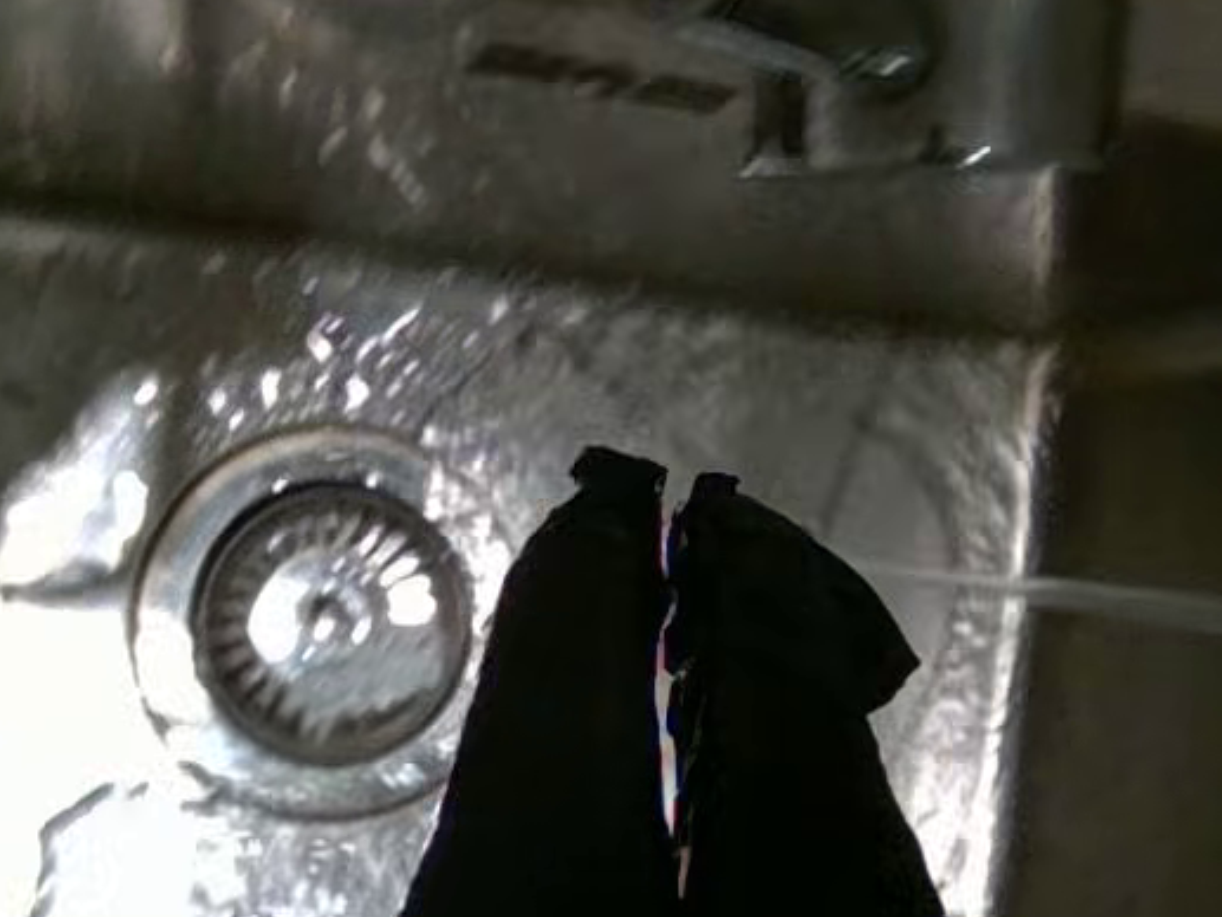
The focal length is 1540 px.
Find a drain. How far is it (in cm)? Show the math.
Location: (325, 563)
Edges: (258, 803), (362, 432)
Size in the image = √((362 − 258)² + (803 − 432)²) = 385 px
Physical size ≈ 10.8 cm
Depth = focal length × physical size ÷ size in the image = 1540 × 10.8 ÷ 385 = 43.2 cm
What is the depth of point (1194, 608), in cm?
41.6
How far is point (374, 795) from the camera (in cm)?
44.2
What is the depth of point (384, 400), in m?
0.422
